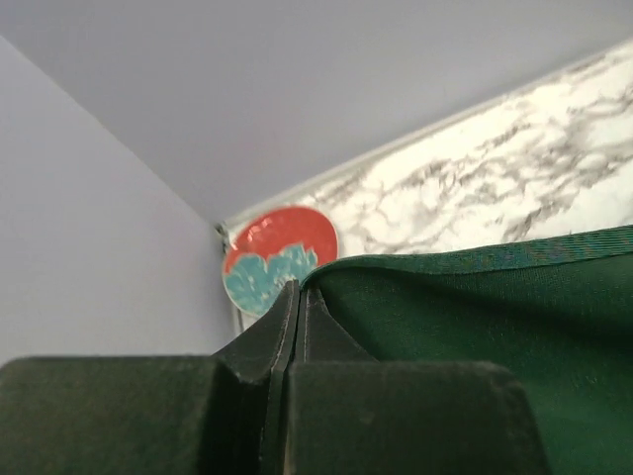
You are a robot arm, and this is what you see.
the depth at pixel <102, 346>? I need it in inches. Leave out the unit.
16.2

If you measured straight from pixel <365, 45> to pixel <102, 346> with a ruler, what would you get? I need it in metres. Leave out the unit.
0.533

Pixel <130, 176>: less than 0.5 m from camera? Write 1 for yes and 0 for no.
0

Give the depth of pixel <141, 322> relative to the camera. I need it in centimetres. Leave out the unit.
48.8

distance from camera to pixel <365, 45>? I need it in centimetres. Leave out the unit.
57.6

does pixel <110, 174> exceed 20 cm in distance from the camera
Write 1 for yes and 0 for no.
1

